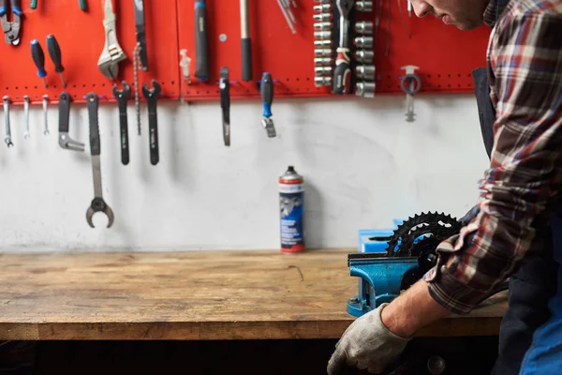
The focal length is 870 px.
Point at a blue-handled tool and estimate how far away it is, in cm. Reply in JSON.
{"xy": [267, 104], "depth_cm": 237.0}
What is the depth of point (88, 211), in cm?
246.8
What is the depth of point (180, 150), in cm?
248.6
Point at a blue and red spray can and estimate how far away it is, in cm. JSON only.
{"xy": [291, 211], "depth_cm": 240.6}
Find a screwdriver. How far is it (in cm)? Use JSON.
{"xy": [55, 56], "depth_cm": 238.0}
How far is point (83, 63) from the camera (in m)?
2.454
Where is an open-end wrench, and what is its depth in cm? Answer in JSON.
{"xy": [96, 164], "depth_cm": 242.5}
